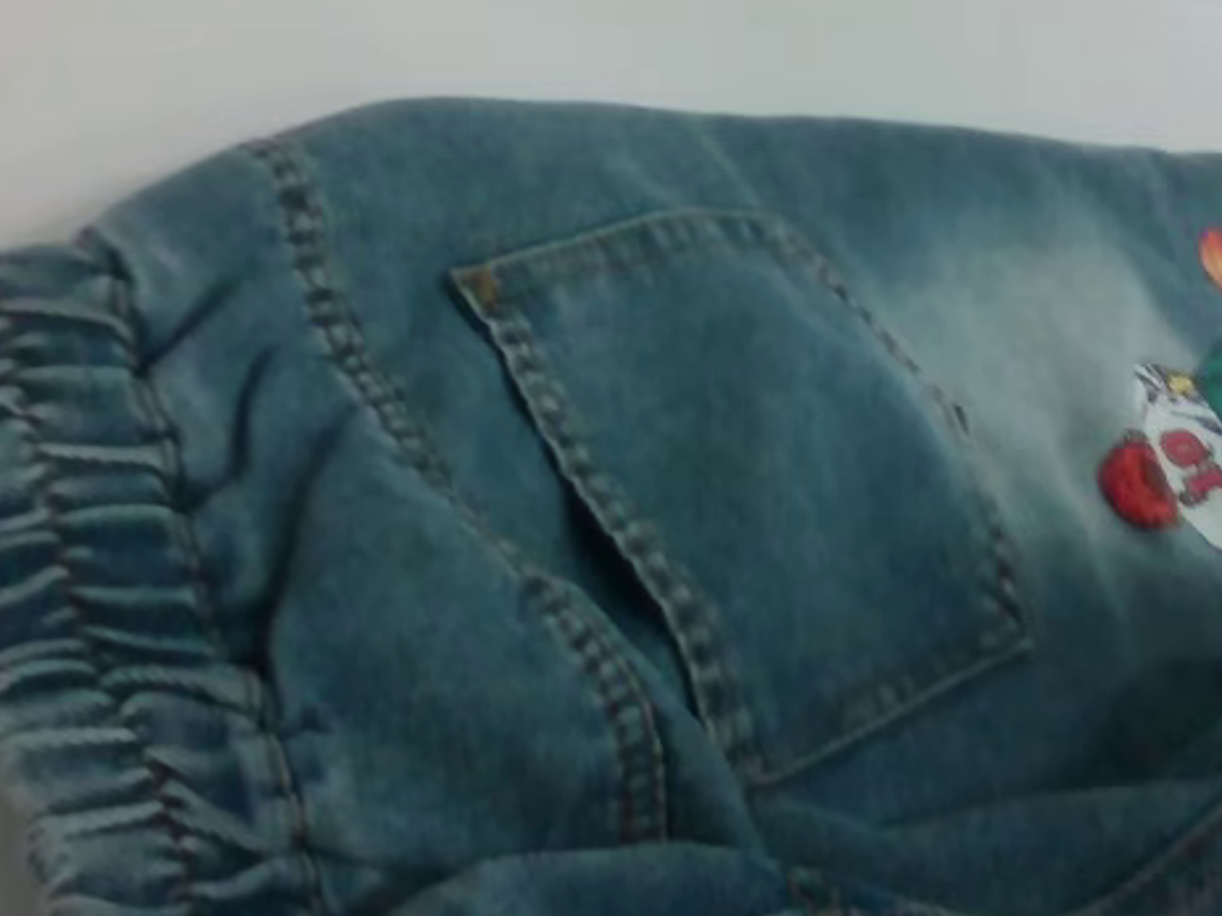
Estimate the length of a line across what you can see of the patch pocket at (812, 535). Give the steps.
Real span ≈ 12.2 cm
Opposite edges: (636, 220), (910, 711)
Apparent span = sqrt((910 - 636)^2 + (711 - 220)^2) = 562 px
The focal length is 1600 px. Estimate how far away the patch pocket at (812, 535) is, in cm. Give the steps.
Depth = focal length * real span / apparent span = 1600 * 12.2 / 562 = 34.7 cm
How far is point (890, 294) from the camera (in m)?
0.41
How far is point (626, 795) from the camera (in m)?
0.27
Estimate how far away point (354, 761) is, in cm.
25.2
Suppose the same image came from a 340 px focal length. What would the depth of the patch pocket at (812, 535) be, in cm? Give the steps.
Depth = focal length * real span / apparent span = 340 * 12.2 / 562 = 7.4 cm
